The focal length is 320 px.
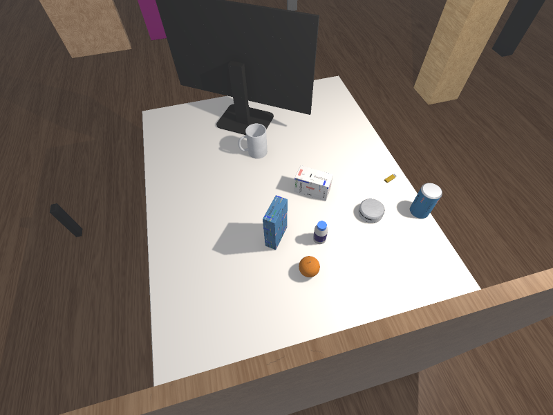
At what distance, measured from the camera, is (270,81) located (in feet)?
3.923

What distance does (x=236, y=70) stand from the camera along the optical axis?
1179 millimetres

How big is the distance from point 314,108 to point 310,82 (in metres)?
0.323

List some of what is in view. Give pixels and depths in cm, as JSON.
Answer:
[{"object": "monitor", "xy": [243, 55], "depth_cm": 115.0}, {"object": "box", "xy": [275, 222], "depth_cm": 90.9}, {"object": "bottle", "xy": [320, 232], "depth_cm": 99.7}, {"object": "mug", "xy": [255, 143], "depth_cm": 121.0}]

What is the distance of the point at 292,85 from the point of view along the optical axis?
3.845 ft

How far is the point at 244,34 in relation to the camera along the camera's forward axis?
108.5 centimetres

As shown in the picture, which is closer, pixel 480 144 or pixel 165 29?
pixel 165 29

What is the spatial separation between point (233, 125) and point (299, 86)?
35.7cm

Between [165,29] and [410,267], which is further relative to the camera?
[165,29]

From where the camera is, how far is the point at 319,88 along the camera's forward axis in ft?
5.053

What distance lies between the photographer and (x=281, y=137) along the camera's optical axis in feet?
4.412

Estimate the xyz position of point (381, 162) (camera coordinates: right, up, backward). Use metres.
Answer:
(0.418, 0.180, -1.255)

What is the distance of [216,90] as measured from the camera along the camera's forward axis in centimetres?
132.7

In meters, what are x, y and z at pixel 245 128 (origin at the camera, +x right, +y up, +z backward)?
(-0.136, 0.343, -1.369)

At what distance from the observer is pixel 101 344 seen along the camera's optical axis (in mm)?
1600

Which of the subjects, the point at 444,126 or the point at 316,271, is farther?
the point at 444,126

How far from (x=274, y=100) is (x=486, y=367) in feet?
5.183

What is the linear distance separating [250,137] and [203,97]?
178.3 cm
